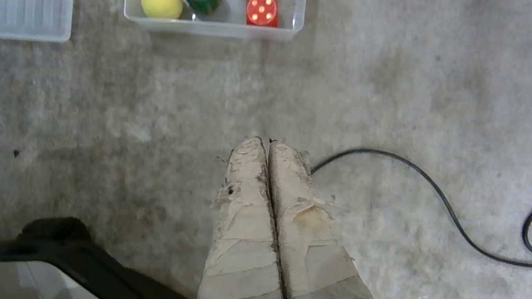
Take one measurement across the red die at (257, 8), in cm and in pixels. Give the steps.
Physical size ≈ 4.7 cm
Edges: (246, 8), (278, 10)
Size in pixels = √((278 - 246)² + (10 - 8)²) = 32 px
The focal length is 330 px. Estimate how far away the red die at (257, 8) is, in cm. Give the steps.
Depth = focal length × physical size / size in pixels = 330 × 4.7 / 32 = 48.5 cm
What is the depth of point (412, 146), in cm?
54.0
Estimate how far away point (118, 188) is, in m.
0.572
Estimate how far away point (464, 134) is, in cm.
53.5
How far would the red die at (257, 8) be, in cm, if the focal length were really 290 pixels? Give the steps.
Depth = focal length × physical size / size in pixels = 290 × 4.7 / 32 = 42.6 cm
